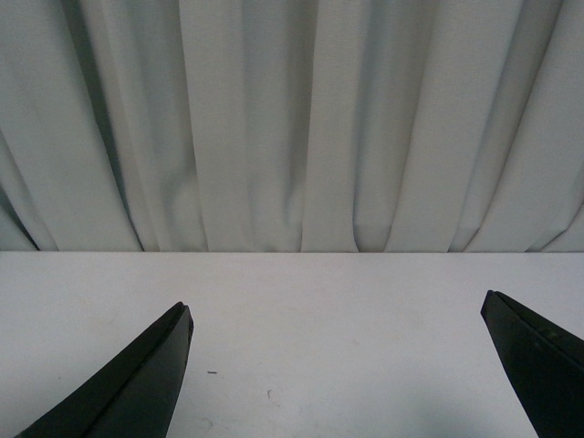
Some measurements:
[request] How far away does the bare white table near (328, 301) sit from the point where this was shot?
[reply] 48.3 cm
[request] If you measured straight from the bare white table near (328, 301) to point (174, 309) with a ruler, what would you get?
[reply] 40.5 cm
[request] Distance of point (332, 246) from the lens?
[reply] 56.2 cm
